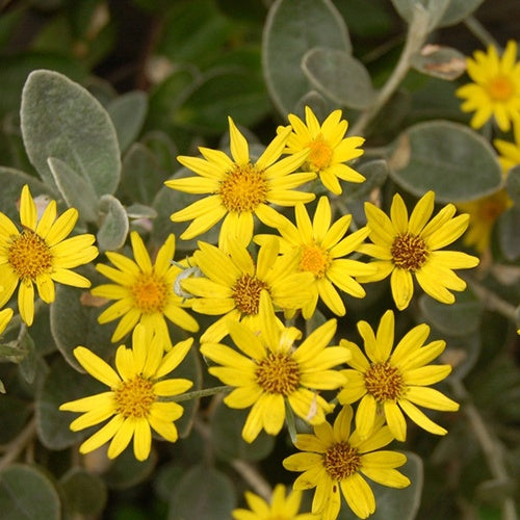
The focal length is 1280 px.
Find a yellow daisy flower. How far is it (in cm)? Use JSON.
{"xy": [277, 371], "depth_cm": 23.2}
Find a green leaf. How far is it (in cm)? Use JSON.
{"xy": [69, 130], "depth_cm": 27.9}
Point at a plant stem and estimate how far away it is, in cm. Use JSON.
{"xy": [398, 71], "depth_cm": 30.2}
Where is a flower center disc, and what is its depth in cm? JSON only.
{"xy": [29, 256], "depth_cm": 24.8}
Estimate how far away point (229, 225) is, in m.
0.250
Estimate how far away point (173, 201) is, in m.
0.279
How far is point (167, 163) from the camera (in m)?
0.328
